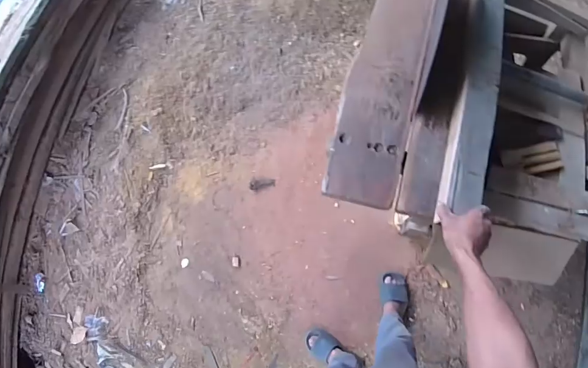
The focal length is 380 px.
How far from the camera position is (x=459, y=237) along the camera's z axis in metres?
0.581

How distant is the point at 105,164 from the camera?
65.11 inches

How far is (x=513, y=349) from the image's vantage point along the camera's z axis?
0.372m

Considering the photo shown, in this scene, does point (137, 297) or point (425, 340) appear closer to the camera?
point (425, 340)

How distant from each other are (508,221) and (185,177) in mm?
1307

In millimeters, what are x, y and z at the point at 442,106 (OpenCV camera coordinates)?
(330, -180, 786)

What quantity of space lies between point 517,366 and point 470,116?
50.9cm

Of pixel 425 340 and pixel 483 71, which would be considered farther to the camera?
pixel 425 340

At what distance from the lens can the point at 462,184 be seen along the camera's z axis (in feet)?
2.138

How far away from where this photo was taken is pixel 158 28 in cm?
183.7

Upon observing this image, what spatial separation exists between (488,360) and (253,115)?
1.461 m

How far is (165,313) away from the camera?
146.8 centimetres

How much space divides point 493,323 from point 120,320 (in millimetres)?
1541

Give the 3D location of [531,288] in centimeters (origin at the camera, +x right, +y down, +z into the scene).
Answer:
(97.2, 43.7, 128.3)

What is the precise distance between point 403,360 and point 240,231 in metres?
0.877

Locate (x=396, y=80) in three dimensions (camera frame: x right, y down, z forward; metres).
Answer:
(0.225, -0.237, 0.808)

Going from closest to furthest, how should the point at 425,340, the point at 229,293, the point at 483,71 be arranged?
the point at 483,71
the point at 425,340
the point at 229,293

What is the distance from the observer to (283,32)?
1.710 meters

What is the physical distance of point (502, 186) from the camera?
2.429ft

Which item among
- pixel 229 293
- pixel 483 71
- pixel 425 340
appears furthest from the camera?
pixel 229 293

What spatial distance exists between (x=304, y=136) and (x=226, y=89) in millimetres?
482

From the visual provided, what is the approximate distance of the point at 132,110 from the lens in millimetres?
1703
